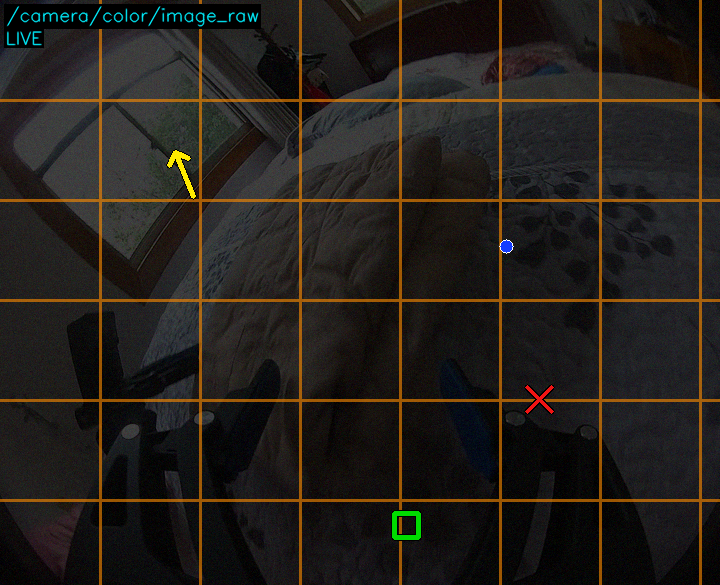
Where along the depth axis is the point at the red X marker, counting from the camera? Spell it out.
thirteen centimetres
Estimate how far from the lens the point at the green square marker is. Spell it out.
twelve centimetres
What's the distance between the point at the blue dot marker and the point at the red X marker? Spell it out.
twelve centimetres
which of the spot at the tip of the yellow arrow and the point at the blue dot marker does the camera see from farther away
the spot at the tip of the yellow arrow
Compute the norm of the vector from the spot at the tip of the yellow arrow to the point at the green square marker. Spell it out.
two hundred ten centimetres
